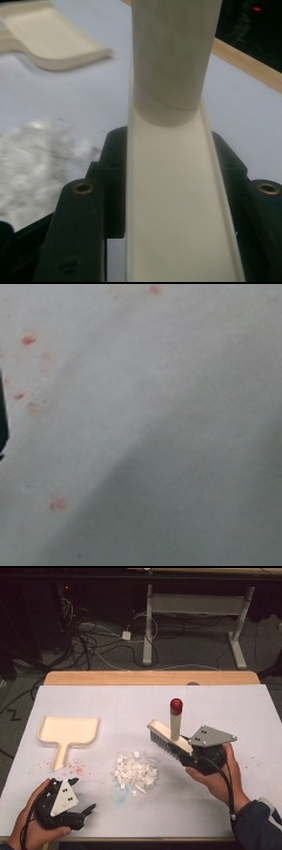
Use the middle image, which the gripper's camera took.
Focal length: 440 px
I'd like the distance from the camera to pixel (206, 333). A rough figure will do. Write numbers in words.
Thirteen centimetres

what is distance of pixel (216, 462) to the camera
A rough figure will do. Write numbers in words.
Eleven centimetres

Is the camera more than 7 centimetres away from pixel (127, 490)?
Yes

